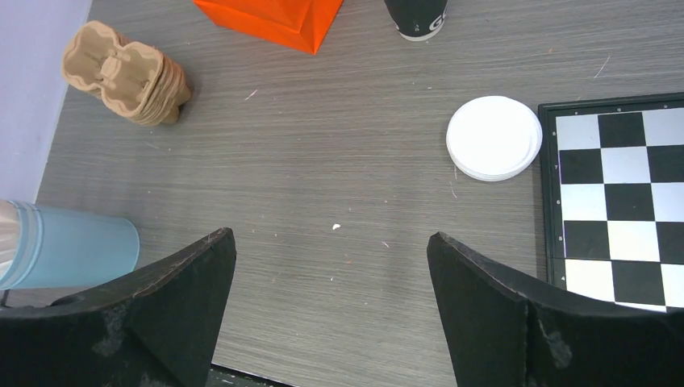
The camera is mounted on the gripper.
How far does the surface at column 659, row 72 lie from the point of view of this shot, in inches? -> 13.7 in
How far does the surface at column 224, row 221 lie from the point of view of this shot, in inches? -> 19.0 in
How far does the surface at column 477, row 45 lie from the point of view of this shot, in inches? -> 16.4 in
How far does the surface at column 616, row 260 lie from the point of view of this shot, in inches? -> 12.2 in
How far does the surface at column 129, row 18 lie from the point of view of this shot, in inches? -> 25.5 in
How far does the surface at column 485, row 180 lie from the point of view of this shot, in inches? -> 14.4 in
